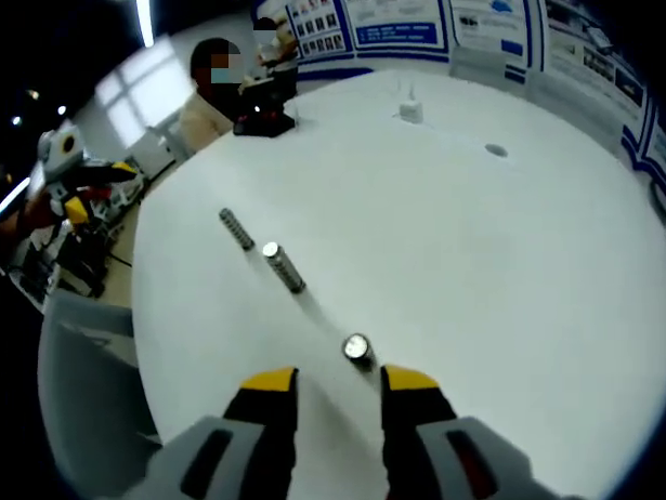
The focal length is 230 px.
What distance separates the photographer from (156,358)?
0.19 m

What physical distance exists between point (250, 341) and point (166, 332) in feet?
0.43

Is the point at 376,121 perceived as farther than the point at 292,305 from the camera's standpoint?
Yes

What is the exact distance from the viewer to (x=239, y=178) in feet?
1.21

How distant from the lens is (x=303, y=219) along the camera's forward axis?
0.26 meters

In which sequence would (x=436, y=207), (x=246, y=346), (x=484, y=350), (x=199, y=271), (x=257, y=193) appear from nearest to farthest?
(x=484, y=350)
(x=246, y=346)
(x=436, y=207)
(x=199, y=271)
(x=257, y=193)

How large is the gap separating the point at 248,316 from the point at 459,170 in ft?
0.99

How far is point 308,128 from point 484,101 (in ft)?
1.63

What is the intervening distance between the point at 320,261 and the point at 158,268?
271mm

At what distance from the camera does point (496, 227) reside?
0.19 meters

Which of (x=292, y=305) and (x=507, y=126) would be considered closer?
(x=292, y=305)

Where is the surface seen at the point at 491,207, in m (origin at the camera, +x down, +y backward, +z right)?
(-0.051, -0.207, 0.176)

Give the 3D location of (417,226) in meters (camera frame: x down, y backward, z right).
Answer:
(-0.024, -0.214, 0.083)

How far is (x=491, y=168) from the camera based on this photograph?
246 mm

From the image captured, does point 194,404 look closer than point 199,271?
Yes

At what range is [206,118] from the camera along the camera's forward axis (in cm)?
68.5

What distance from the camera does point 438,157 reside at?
279 millimetres

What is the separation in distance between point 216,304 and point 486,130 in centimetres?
51.3

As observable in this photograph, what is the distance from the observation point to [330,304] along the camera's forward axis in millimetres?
186

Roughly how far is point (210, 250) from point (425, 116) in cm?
45.3

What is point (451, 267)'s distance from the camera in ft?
0.59

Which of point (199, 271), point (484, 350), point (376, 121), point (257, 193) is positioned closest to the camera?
point (484, 350)

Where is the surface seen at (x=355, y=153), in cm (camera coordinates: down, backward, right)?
(-14.8, -32.3, 3.4)
